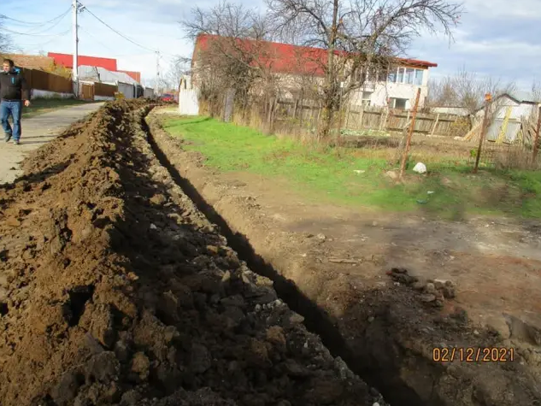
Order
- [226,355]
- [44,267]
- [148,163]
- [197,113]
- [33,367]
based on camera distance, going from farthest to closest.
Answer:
[197,113]
[148,163]
[44,267]
[226,355]
[33,367]

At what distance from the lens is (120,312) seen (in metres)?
2.78

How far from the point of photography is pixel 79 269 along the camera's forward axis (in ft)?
10.6

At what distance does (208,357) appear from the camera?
2709mm

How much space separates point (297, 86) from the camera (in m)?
17.6

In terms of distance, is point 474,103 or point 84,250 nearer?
point 84,250

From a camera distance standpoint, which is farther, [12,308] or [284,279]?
[284,279]

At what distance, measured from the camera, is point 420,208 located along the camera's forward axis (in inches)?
318

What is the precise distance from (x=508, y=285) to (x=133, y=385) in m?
4.18

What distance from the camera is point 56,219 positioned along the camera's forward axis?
13.5 ft

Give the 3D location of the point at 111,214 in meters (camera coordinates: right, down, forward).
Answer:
(-1.60, 0.11, 4.43)

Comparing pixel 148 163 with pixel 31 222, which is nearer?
pixel 31 222

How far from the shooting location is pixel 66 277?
315 cm

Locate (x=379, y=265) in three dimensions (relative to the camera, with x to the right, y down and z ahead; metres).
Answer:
(1.30, 0.74, 5.22)

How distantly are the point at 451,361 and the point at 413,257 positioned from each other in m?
2.13

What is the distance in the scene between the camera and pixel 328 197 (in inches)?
332

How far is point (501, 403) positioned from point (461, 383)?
29 centimetres

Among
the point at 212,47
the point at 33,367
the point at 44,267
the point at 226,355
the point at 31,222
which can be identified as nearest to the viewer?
the point at 33,367

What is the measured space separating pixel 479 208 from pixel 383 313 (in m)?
5.17

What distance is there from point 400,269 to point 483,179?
659 cm

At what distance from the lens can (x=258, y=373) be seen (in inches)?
111

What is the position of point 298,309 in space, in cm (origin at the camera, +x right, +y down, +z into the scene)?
(32, 120, 495)

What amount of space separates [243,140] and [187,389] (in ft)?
44.7
